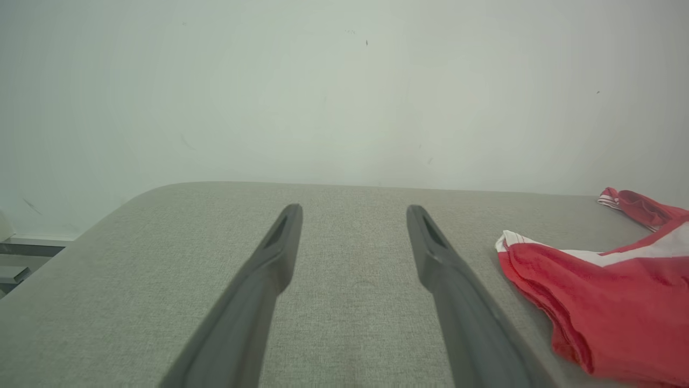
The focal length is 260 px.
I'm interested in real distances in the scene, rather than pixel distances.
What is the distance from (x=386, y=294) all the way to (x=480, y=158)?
55.3cm

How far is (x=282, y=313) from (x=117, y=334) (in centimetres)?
13.7

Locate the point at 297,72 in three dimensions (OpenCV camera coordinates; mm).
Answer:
(-101, -283, 552)

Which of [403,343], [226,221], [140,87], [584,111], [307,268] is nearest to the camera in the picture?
[403,343]

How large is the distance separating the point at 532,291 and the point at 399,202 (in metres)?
0.214

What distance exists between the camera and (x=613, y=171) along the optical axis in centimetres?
70.3

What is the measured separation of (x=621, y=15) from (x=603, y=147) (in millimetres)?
314

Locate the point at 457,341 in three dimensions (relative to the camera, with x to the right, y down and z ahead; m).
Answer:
(0.030, 0.036, 0.068)

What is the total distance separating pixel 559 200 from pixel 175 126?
818mm

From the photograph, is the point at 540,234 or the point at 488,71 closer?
the point at 540,234

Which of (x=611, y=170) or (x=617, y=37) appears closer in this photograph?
(x=617, y=37)

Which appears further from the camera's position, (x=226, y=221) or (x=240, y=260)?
(x=226, y=221)

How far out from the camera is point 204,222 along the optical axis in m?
0.351

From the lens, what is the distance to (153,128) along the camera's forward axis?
582 mm

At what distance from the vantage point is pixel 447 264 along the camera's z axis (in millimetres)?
79

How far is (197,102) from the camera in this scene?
564 millimetres

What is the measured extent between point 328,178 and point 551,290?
51.0cm

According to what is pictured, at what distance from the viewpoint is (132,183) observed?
0.636 m

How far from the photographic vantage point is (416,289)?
26.1cm

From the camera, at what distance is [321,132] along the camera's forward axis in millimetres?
612

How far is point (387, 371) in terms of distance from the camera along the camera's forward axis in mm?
197

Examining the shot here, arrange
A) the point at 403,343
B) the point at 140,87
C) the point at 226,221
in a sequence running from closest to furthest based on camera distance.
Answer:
the point at 403,343 < the point at 226,221 < the point at 140,87

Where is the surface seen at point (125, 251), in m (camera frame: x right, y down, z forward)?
(-0.258, 0.055, 0.296)
